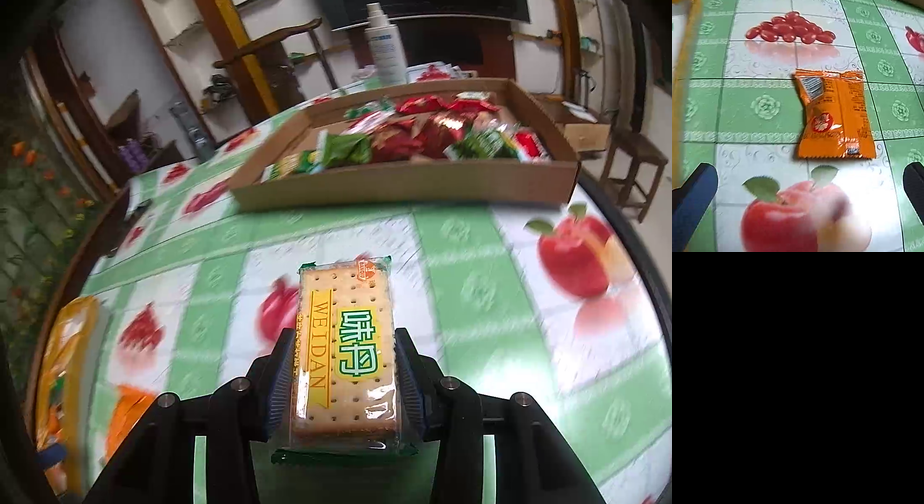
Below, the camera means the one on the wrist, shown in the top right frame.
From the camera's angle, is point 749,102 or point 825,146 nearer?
point 825,146

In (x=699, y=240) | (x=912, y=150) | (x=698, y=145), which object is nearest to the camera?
(x=699, y=240)

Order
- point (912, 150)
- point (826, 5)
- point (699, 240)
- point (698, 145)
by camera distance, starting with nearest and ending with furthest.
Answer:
point (699, 240), point (698, 145), point (912, 150), point (826, 5)

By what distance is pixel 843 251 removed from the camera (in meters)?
0.136

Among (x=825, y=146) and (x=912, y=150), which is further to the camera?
(x=912, y=150)

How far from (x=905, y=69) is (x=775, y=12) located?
0.539ft

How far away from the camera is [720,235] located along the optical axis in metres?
0.131

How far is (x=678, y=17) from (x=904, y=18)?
30.4 centimetres

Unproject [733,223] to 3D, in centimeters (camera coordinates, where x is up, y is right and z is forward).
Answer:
(-6.7, -4.4, 13.6)

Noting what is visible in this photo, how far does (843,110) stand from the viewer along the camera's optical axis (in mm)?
165

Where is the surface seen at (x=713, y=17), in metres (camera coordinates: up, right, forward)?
(0.121, -0.098, 0.217)

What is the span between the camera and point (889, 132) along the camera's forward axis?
0.599ft

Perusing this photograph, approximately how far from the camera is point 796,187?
0.153 meters

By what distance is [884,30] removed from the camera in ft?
0.803

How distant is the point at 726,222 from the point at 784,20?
0.207 metres

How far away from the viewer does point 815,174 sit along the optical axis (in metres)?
0.159

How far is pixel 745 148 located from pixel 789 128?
0.037 m

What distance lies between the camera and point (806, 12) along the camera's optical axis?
23.8 centimetres

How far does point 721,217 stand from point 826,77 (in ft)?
0.456

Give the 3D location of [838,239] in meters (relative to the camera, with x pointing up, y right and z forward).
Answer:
(-0.081, 0.027, 0.140)

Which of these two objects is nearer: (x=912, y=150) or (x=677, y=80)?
(x=677, y=80)

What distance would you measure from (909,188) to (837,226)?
0.064 metres

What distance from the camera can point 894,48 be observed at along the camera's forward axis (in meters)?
0.233
